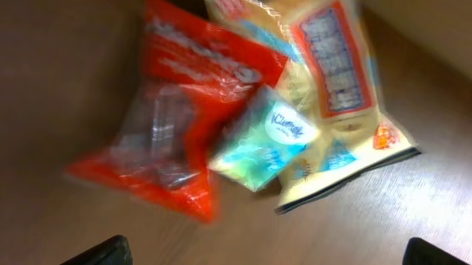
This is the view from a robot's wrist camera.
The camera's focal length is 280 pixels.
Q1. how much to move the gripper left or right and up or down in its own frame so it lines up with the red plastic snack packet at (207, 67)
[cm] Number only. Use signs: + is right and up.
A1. -4.0, 4.3

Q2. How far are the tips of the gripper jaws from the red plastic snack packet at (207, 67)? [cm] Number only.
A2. 13.7

